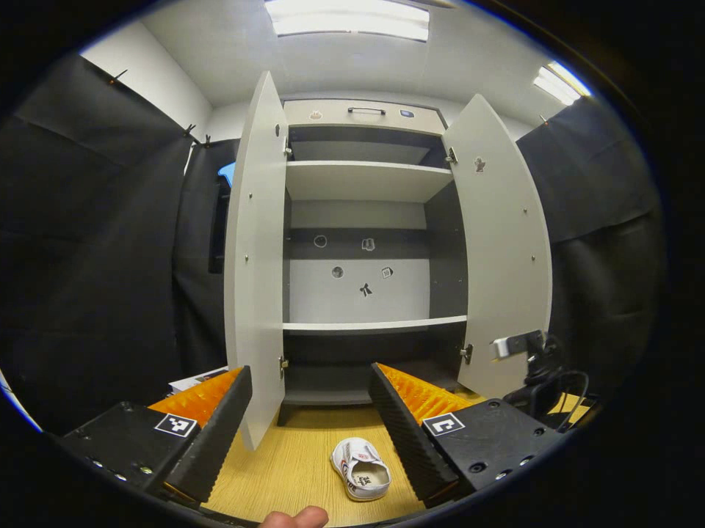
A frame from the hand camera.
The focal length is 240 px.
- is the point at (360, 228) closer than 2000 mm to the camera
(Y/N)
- Y
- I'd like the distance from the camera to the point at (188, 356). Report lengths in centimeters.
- roughly 78.9 cm
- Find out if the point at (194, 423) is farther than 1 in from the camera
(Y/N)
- Y
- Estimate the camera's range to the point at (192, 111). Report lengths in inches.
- roughly 39.1 in
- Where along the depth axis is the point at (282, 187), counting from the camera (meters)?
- roughly 0.490 m
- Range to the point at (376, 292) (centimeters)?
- roughly 79.5 cm
